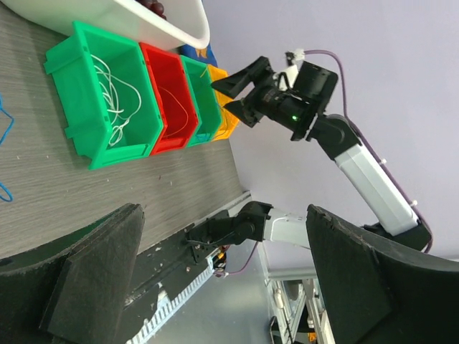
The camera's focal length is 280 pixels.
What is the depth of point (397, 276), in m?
0.069
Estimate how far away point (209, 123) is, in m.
0.680
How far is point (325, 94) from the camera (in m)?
0.477
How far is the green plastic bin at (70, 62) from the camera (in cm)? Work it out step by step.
Physical size ≈ 18.6 cm
Edges: (81, 23), (125, 160)
Size in pixels = √((125 − 81)² + (160 − 23)²) = 144 px
Depth = focal length × physical size ÷ size in pixels = 280 × 18.6 ÷ 144 = 36.2 cm
